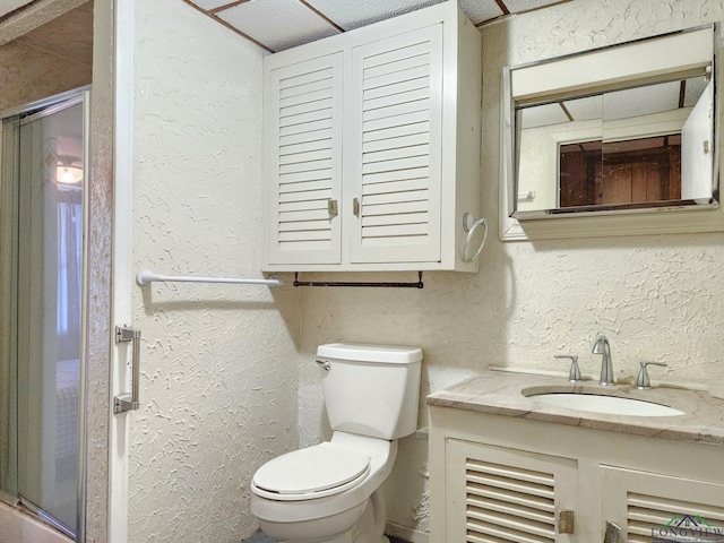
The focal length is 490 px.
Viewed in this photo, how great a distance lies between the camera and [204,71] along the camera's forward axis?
5.96 feet

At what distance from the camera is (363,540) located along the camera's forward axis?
184cm

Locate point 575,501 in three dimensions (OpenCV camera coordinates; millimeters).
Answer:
(524, 566, 1206)

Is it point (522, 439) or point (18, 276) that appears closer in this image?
point (522, 439)

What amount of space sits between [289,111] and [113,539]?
64.1 inches

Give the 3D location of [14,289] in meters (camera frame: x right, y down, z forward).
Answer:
(-1.37, 0.07, 1.93)

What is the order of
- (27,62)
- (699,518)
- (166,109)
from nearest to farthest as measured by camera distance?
(699,518), (166,109), (27,62)

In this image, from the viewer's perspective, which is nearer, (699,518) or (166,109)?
(699,518)

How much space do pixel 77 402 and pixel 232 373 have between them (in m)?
0.54

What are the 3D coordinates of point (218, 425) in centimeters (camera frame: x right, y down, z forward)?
(-55, 59, 187)

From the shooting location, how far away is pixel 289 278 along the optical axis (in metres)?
2.22

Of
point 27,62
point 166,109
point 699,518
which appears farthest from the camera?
point 27,62

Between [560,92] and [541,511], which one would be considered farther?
[560,92]

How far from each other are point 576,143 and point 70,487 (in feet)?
6.99

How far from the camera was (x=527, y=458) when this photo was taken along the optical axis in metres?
1.27

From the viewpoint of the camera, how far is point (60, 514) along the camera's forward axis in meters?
1.78

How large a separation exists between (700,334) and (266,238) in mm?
1592

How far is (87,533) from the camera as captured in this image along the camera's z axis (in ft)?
5.08

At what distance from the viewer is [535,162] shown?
1.71 metres

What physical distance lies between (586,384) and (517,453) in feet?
1.47

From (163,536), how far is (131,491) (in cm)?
23

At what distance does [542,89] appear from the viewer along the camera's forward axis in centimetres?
168

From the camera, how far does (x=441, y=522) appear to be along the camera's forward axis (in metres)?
1.39
